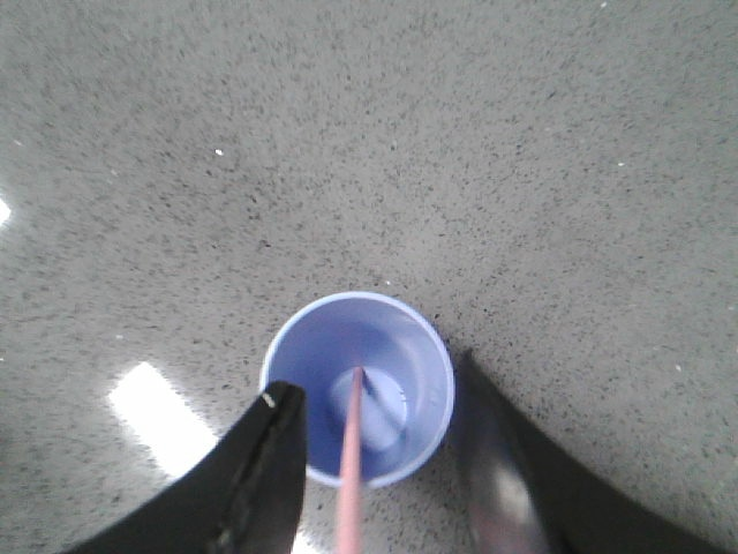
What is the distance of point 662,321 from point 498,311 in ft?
0.32

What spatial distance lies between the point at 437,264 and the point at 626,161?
0.483 ft

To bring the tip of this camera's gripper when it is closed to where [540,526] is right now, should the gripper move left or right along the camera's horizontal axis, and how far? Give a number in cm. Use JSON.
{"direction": "right", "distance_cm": 1.7}

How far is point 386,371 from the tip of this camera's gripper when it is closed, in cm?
21.6

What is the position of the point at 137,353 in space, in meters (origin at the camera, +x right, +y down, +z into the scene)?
(-0.136, 0.054, 0.341)

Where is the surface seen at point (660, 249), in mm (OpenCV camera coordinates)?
(185, -9, 359)

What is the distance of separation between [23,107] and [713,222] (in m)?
0.47

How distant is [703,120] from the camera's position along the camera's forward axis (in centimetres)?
39.0

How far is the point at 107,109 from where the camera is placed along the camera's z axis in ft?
1.31

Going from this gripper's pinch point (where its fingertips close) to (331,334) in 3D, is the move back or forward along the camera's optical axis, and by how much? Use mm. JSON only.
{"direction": "forward", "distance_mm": 153}

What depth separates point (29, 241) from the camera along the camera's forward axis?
1.202 ft

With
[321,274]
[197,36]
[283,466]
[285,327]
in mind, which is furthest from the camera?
[197,36]

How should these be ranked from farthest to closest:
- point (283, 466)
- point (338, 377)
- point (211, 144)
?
point (211, 144) → point (338, 377) → point (283, 466)

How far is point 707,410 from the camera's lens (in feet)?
1.07

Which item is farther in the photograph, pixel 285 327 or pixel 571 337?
pixel 571 337

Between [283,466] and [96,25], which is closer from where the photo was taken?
[283,466]

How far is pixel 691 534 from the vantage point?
0.202 ft

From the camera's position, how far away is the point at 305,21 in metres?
0.42

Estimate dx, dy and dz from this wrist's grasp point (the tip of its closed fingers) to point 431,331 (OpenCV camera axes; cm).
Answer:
(2.5, -0.4, 12.0)

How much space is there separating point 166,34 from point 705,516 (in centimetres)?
46.2

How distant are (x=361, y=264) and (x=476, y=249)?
7.4 centimetres

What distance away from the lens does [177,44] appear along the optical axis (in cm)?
41.8

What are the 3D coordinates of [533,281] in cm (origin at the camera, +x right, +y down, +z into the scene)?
(10.4, 1.1, 35.3)

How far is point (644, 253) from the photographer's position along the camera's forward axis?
0.36 m

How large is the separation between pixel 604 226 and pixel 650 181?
0.05 meters

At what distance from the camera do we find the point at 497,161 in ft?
1.25

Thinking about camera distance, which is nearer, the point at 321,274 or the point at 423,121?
the point at 321,274
